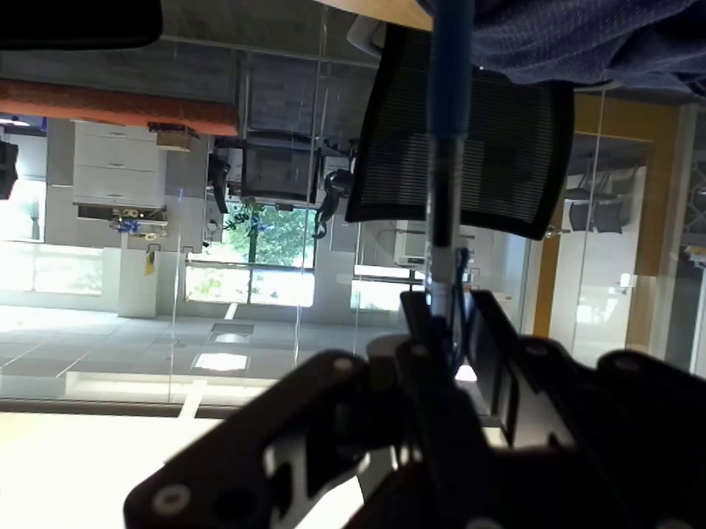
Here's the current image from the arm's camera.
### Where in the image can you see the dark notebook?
can't see any dark notebook

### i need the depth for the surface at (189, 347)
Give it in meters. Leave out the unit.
4.58

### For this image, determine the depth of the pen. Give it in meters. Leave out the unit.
0.15

